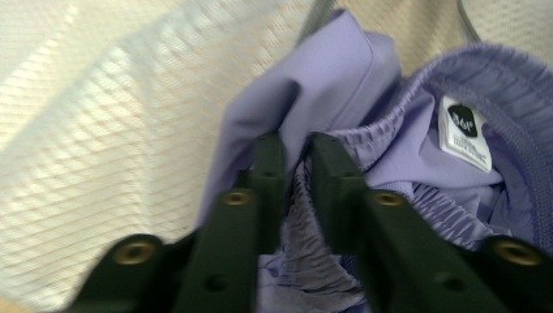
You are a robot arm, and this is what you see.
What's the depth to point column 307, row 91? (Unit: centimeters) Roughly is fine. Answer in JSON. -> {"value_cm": 9}
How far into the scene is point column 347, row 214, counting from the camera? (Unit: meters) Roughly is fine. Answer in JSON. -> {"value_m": 0.07}
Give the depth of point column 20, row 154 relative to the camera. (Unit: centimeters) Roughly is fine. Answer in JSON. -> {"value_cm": 17}
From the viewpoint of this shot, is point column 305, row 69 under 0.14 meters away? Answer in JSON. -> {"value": true}
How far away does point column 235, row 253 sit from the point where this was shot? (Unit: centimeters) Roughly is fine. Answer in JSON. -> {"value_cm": 5}
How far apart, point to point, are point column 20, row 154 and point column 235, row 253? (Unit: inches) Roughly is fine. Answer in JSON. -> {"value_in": 7}
